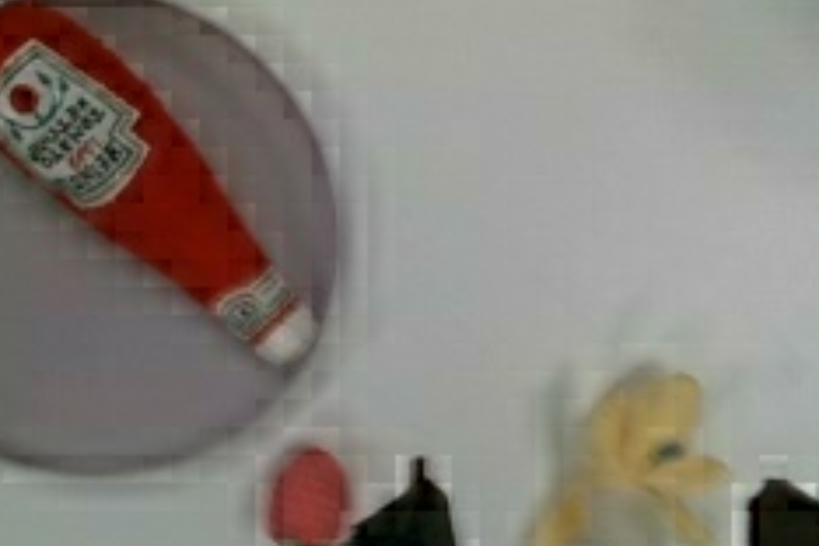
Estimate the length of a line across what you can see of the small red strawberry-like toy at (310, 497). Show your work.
Real size: about 4.0 cm
Endpoints: (271, 497), (348, 497)
Size in the image = 348 - 271 = 77 px
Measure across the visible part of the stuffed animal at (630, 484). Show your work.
Real size: about 7.0 cm
Endpoints: (579, 459), (698, 518)
Size in the image = sqrt((698 - 579)^2 + (518 - 459)^2) = 133 px
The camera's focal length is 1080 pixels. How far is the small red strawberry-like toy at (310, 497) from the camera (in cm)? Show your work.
Distance = focal length * real size / size in the image = 1080 * 4.0 / 77 = 56.1 cm
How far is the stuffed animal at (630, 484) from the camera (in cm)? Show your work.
Distance = focal length * real size / size in the image = 1080 * 7.0 / 133 = 56.8 cm
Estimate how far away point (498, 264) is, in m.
0.57
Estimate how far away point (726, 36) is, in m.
0.58
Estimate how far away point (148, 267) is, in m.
0.56
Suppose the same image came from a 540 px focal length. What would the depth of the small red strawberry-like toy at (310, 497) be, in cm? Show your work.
Distance = focal length * real size / size in the image = 540 * 4.0 / 77 = 28.1 cm
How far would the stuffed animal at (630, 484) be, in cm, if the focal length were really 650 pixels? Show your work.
Distance = focal length * real size / size in the image = 650 * 7.0 / 133 = 34.2 cm
